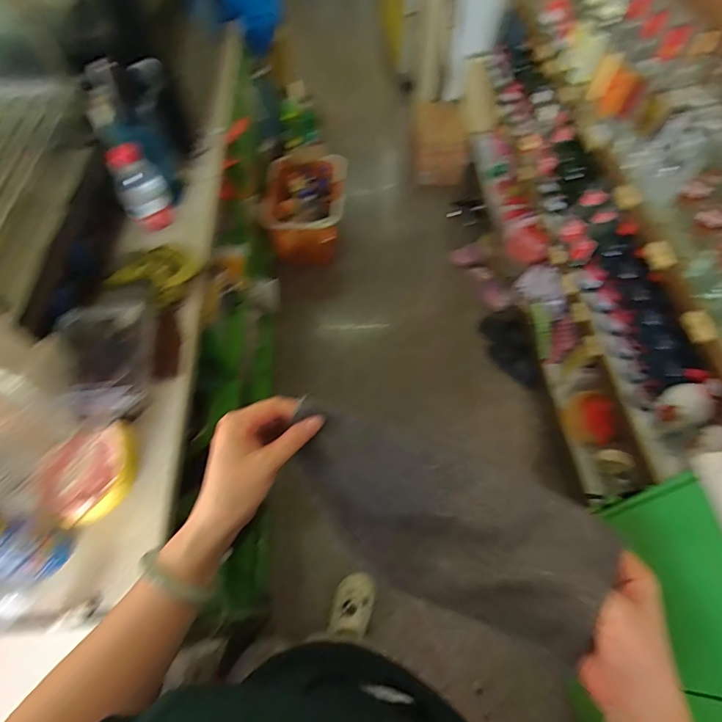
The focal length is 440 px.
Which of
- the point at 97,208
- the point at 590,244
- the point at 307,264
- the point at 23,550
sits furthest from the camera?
the point at 307,264

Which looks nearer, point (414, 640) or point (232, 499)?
point (232, 499)

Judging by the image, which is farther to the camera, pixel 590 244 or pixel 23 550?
pixel 590 244

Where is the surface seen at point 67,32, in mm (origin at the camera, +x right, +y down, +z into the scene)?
(-492, -551, 736)

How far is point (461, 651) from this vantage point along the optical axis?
1220 mm

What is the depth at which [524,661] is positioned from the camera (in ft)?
3.869

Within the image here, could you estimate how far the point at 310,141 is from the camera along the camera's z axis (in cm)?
207.6

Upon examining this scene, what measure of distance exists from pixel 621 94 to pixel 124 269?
1.202m

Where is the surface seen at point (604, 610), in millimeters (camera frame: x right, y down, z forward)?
(163, 166, 292)

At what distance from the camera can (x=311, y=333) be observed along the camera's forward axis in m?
1.903

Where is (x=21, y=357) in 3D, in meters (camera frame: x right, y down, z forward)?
(-0.468, -0.005, 0.605)

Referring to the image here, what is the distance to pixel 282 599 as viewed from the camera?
1333mm

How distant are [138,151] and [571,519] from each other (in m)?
0.872

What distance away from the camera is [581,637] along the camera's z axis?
30.3 cm

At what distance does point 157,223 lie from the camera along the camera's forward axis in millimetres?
893

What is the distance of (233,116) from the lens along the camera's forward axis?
3.828ft

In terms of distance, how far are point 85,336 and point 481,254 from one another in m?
1.650

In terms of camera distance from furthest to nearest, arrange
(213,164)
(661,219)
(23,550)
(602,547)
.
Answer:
(213,164), (661,219), (23,550), (602,547)

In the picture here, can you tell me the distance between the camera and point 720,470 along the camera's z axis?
61.8cm

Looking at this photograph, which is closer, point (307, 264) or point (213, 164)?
point (213, 164)

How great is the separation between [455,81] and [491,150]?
398 mm

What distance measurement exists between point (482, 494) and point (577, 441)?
3.846 feet

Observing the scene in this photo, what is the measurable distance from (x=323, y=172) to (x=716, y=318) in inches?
61.01
